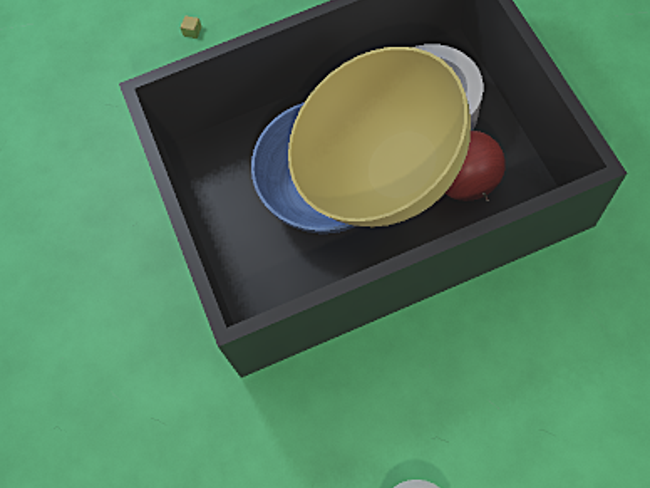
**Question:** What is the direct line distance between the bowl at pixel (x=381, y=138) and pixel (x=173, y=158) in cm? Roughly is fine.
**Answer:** Around 24 centimetres

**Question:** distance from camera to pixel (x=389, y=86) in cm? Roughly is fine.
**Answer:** Around 80 centimetres

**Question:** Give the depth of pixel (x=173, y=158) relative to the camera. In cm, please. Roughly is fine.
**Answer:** Around 90 centimetres

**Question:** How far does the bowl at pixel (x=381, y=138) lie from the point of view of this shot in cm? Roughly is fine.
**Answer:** Around 82 centimetres

